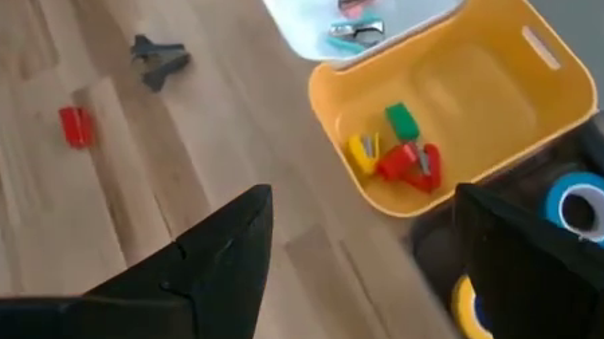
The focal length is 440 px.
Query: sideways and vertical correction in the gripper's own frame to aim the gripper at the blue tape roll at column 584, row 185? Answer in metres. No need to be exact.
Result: right 0.19 / down 0.11
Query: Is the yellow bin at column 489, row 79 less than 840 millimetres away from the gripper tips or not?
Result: Yes
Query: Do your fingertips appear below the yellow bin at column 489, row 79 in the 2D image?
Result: Yes
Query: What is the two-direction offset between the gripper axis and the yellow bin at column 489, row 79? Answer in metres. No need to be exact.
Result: right 0.15 / down 0.05
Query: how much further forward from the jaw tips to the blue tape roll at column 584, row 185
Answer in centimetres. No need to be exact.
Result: 20
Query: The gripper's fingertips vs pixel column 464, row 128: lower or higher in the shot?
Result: Lower
